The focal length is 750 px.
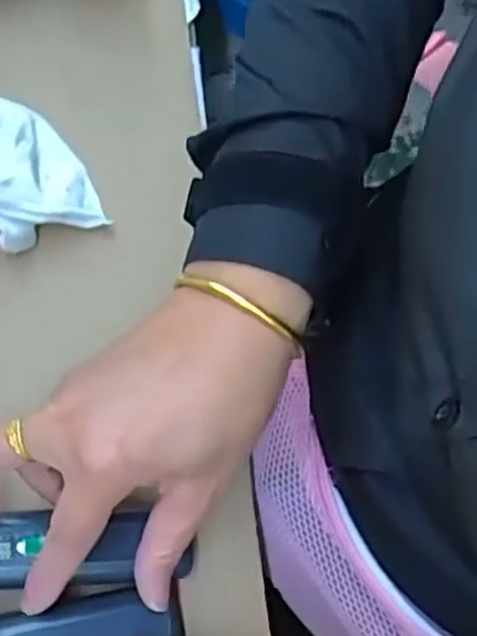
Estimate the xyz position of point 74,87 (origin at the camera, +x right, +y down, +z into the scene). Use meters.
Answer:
(-0.099, -0.133, 0.454)

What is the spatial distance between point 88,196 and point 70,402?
16.4cm

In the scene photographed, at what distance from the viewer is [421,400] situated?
0.905 feet

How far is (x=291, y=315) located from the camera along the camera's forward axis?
0.31m

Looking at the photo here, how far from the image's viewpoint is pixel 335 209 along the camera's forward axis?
12.75 inches

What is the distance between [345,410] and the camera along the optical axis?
0.37 m

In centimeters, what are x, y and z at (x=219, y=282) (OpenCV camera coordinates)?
(-0.9, -1.3, 30.6)

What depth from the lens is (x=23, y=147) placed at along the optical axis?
0.42 m

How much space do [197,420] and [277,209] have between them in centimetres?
9.1

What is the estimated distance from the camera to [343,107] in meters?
0.33

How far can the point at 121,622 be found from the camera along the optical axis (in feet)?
1.08

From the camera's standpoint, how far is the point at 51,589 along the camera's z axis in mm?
318

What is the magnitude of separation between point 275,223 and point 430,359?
0.288ft

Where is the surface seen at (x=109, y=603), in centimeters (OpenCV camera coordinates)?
(-6.1, 13.5, 33.2)

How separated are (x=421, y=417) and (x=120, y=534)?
151 mm

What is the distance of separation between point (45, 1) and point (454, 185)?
0.32 metres

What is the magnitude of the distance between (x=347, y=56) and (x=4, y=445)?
8.33 inches

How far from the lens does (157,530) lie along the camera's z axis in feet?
1.05
